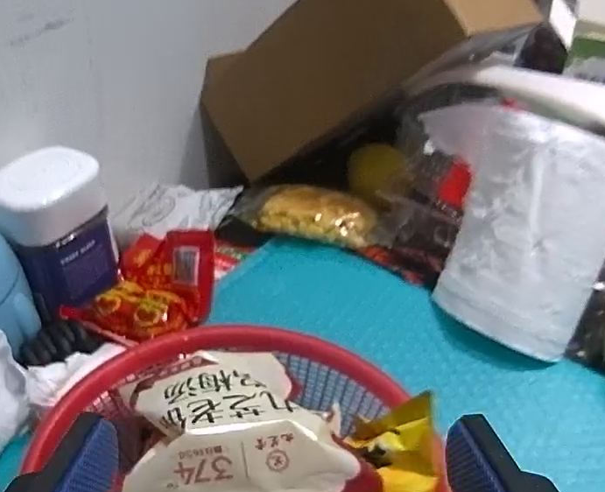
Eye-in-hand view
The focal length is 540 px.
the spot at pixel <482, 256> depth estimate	30.2 centimetres
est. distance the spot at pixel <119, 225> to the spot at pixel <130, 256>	4.3 centimetres
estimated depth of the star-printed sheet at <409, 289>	star-printed sheet not found
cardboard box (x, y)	<364, 29>
